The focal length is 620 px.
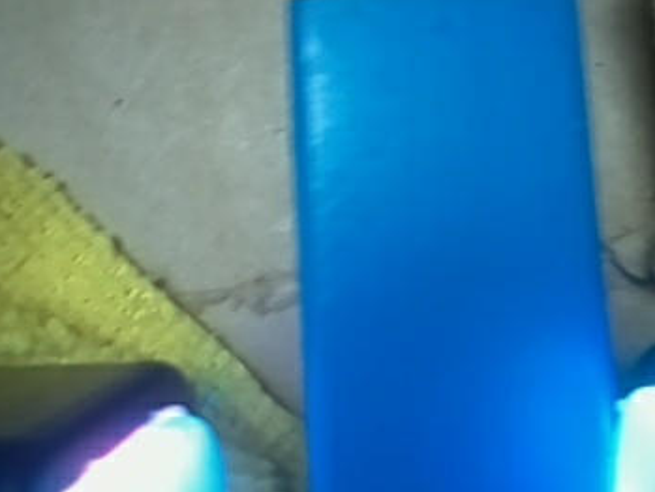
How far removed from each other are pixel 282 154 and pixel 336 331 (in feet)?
0.07

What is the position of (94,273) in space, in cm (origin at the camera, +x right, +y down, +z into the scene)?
(-2.6, 0.3, 7.1)

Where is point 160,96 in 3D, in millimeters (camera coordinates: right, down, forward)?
(-20, -17, 73)

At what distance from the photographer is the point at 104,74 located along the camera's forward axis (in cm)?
7.3

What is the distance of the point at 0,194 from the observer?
0.07 metres

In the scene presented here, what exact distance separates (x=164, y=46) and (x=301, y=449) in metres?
0.05

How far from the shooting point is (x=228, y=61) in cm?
7.2

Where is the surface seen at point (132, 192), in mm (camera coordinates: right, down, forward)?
(-22, -6, 72)

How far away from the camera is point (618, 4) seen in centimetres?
6.9

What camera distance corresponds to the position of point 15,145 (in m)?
0.07

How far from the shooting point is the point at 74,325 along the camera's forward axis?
70mm

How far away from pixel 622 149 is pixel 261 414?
2.00 inches

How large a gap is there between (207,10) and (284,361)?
0.04 meters

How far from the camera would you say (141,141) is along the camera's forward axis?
0.07 metres

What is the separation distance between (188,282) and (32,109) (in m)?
0.03

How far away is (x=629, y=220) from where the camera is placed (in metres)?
0.07

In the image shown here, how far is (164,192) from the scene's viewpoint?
0.07 meters
